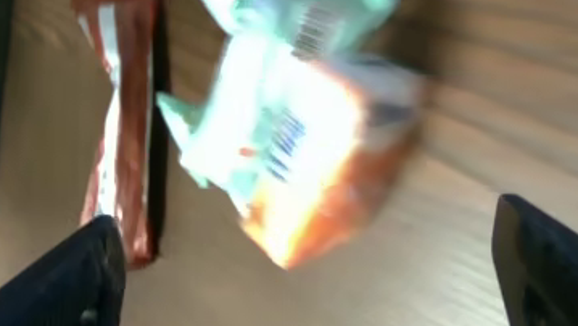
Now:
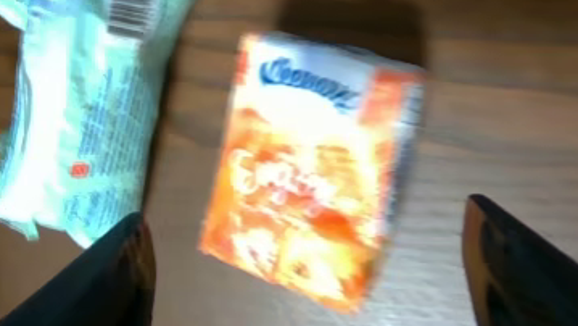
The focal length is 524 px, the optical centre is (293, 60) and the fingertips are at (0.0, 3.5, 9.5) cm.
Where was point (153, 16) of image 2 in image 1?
[324, 49]
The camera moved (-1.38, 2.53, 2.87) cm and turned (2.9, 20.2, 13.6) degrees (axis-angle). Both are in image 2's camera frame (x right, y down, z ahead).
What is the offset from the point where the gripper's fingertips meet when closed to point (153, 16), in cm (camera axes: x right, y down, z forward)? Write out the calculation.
In image 1: (324, 49)
Lens distortion: small
Corrected for the turn = (324, 49) rotated by (-2.9, -20.2, -13.6) degrees = (136, 91)
Shift in y = 91 − 16 = 75 px
Pixels from centre = 91 − 60 = 31 px
Depth = (focal length × move down − pixels from centre × move ahead) ÷ shift = (524 × 2.53 − 31 × 2.87) ÷ 75 = (1325.72 − 88.97) ÷ 75 = 1236.75 ÷ 75 = 16.5 cm
Right of the camera = (x − centre x) × depth ÷ focal length = (153 − 293) × 16.5 ÷ 524 = -4.4 cm
Down from the camera = (y − centre y) × depth ÷ focal length = (16 − 60) × 16.5 ÷ 524 = -1.4 cm
Offset = (right, down, depth) − fingertips = (-4.4, -1.4, 16.5) − (0.0, 3.5, 9.5) = (-4.4, -4.9, 7.0) cm
Between the fingers? no
